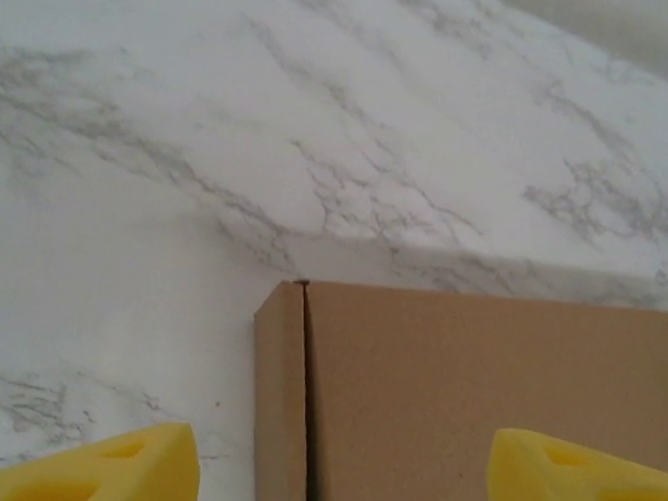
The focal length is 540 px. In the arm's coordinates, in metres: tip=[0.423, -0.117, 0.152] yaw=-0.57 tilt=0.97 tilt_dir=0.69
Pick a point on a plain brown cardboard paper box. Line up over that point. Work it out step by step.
Plain brown cardboard paper box: at (389, 385)
Where the gripper would land: (201, 481)
Offset right in the picture ≈ 0.057 m
Offset up in the picture ≈ 0.034 m
Picture right, in the arm's axes = (cos(yaw), sin(yaw)) = (cos(-0.57), sin(-0.57)) = (0.842, -0.540)
Picture up, in the arm's axes = (-sin(yaw), cos(yaw)) = (0.540, 0.842)
Move = offset right × picture right + offset up × picture up = 0.057 × (0.842, -0.540) + 0.034 × (0.540, 0.842) = (0.066, -0.002) m
Target = tip + move = (0.423, -0.117) + (0.066, -0.002) = (0.489, -0.119) m
Distance to move = √(0.066² + (-0.002)²) = 0.066 m
Lined up to begin with (within 0.02 m)? 0.066 ≥ 0.02, so no
